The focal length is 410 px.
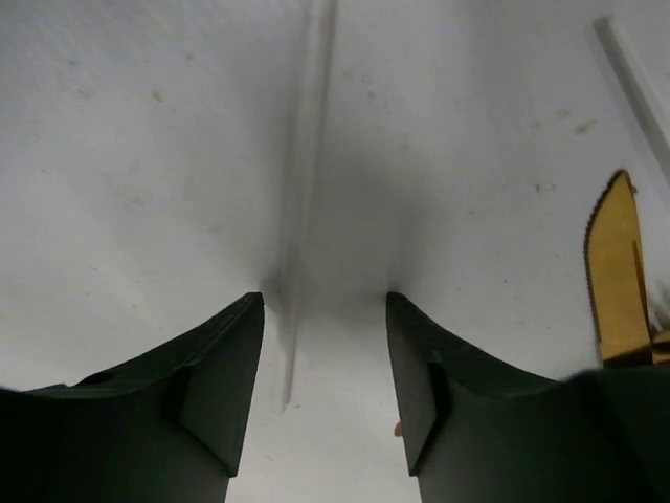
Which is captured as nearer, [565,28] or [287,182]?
[565,28]

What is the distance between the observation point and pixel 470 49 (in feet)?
0.29

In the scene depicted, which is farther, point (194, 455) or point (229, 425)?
point (229, 425)

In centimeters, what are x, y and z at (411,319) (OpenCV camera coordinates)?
(2.0, 1.7, 11.3)

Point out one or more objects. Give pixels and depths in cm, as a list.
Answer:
- gold serrated knife (612, 267): 12.5 cm
- pale slim stick (299, 210): 12.4 cm

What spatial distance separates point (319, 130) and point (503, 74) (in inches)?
1.77

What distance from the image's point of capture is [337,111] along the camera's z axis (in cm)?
10.2

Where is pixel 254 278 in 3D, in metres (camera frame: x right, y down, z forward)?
(-0.030, 0.008, 0.148)

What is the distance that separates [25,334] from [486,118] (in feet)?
0.72

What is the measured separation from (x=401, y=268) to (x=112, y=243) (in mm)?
101

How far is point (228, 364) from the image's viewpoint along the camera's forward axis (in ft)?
0.34

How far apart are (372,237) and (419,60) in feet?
0.17

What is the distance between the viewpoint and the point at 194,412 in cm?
7.9

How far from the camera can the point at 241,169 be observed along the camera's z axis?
0.382 ft

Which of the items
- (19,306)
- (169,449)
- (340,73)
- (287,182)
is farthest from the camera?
(19,306)

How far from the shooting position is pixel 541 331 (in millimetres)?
150

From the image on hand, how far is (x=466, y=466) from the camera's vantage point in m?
0.06

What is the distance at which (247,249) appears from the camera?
0.453ft
